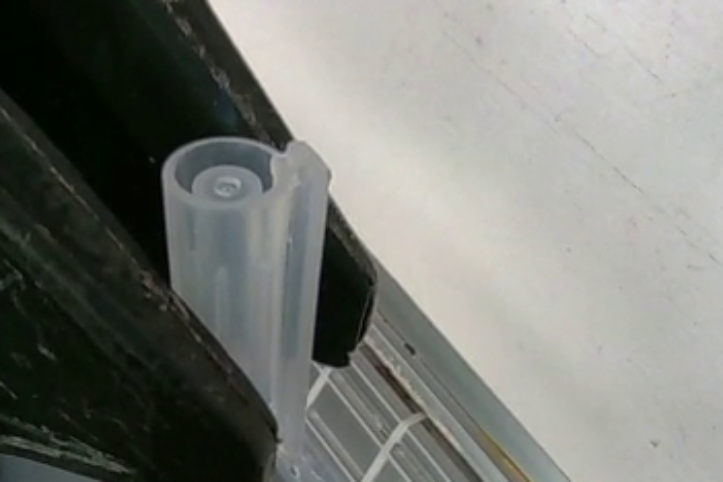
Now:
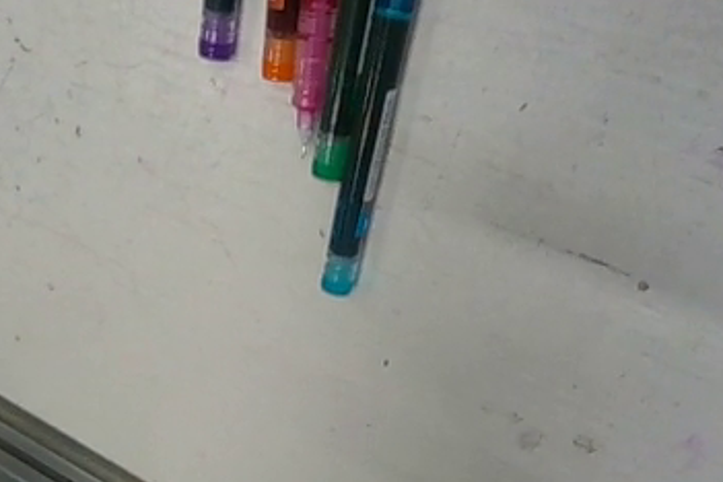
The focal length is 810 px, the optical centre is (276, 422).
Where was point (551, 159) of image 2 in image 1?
out of view
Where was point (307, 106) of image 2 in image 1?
out of view
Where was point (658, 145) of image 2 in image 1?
out of view
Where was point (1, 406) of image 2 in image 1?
[545, 479]
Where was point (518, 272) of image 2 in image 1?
out of view
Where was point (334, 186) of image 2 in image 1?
out of view
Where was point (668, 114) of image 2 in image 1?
out of view
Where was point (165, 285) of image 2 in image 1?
out of view
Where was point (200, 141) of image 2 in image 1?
out of view
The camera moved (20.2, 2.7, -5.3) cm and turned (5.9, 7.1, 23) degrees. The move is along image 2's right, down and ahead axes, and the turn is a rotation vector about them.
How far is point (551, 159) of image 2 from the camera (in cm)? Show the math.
In image 1: out of view, so can't triangulate
Depth ≈ 19.5 cm
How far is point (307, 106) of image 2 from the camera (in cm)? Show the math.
In image 1: out of view, so can't triangulate
Depth ≈ 21.5 cm
